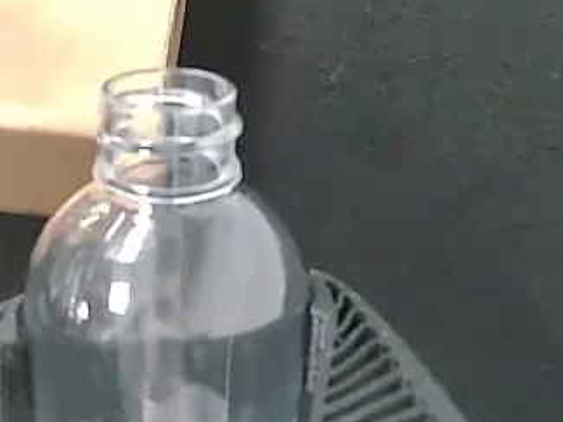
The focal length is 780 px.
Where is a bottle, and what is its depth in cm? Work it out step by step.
Location: (165, 308)
Edge pixels: (28, 338), (305, 338)
Span in pixels = 305 - 28 = 277 px
Physical span: about 3.8 cm
Distance = focal length * physical span / span in pixels = 780 * 3.8 / 277 = 10.7 cm
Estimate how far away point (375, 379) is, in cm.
9.9
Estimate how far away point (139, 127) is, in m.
0.10
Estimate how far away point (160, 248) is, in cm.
10.2
